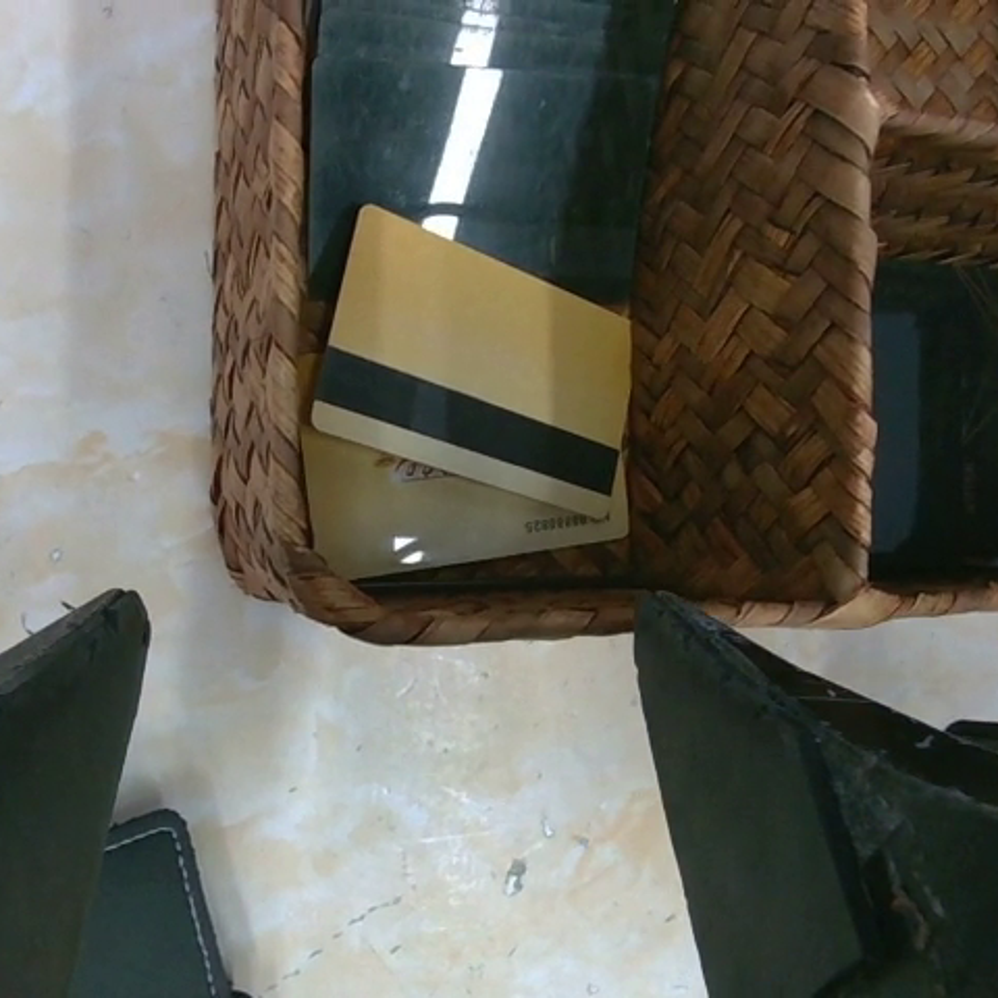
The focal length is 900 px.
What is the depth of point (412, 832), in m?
0.223
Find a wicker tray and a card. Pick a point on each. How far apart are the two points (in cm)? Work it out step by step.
Wicker tray: at (859, 144), depth ≈ 16.4 cm
Card: at (473, 379), depth ≈ 21.6 cm
Offset in the image plane ≈ 7.6 cm
Depth offset = 21.6 − 16.4 = 5.2 cm
Distance = √(offset in the image plane² + depth offset²) = √(7.6² + 5.2²) = 9.2 cm
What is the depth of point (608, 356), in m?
0.234
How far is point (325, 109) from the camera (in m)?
0.200
